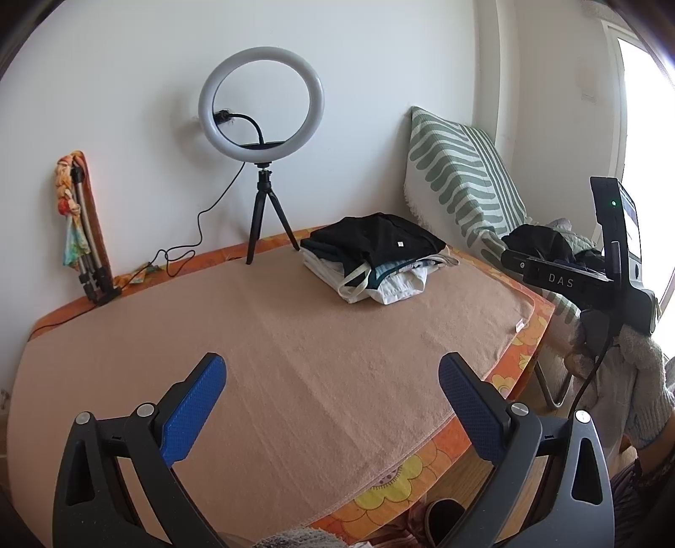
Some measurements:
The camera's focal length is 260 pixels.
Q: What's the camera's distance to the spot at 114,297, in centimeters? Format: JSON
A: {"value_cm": 42.7}
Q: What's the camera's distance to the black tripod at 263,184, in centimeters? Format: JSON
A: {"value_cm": 53.0}
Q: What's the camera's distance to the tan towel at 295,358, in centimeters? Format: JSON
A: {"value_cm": 34.6}
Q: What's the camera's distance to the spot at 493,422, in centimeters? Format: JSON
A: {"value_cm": 6.0}
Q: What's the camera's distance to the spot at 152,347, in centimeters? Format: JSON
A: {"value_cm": 33.3}
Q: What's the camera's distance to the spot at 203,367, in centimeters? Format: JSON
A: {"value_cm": 9.3}
